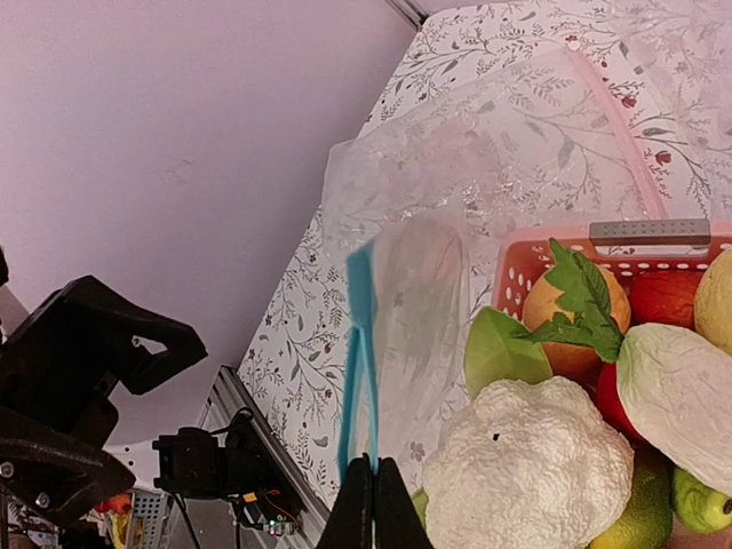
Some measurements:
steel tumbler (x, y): not in this picture
